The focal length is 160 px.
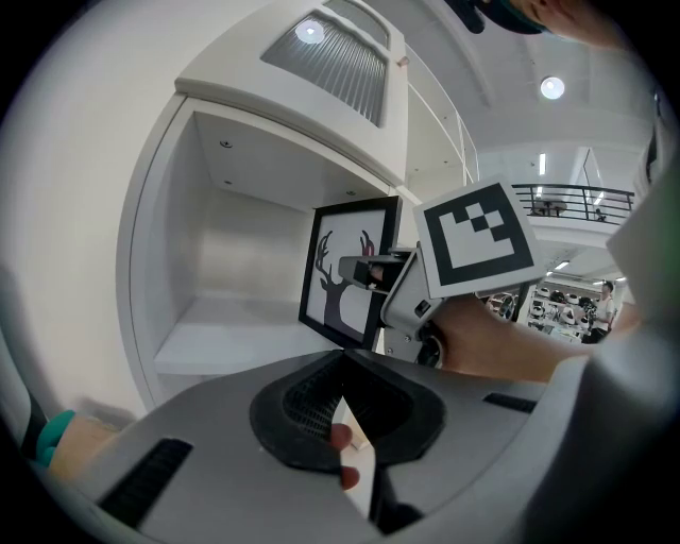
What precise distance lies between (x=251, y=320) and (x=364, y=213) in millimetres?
241

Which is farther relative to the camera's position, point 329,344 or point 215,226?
point 215,226

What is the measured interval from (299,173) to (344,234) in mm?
109

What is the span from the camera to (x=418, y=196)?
60.5 cm

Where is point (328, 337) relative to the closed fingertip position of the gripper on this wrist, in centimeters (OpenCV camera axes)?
(-2.7, 4.4, 11.6)

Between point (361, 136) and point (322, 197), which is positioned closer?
point (361, 136)

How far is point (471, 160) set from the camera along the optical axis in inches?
24.76

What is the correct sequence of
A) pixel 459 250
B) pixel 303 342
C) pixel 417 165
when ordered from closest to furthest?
1. pixel 459 250
2. pixel 303 342
3. pixel 417 165

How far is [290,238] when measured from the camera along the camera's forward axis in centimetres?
37.8

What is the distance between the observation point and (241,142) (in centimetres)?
13.3

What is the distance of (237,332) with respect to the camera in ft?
0.62

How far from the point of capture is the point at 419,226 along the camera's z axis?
0.10m

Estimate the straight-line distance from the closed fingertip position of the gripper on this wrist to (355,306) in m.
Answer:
0.09

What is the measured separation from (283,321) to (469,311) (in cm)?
26.4

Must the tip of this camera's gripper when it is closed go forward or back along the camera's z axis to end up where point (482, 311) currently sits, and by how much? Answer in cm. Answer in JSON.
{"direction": "back", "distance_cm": 2.1}

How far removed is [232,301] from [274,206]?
0.23m

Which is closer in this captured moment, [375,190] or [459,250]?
[459,250]

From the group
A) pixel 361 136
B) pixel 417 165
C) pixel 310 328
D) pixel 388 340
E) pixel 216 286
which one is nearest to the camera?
pixel 388 340

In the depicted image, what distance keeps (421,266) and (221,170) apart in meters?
0.30

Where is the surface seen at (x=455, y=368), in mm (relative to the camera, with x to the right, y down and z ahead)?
(91, 78, 101)

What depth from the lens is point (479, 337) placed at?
0.293 ft

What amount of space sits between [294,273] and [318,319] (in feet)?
0.60

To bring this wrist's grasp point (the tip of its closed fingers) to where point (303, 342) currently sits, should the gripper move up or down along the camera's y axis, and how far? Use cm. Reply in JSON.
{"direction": "down", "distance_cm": 4.6}

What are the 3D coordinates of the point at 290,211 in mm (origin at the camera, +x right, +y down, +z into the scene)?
(-125, -146, 368)

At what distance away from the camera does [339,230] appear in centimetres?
23.4

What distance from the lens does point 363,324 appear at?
0.617ft

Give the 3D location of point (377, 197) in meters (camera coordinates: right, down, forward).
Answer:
(0.057, -0.118, 0.237)
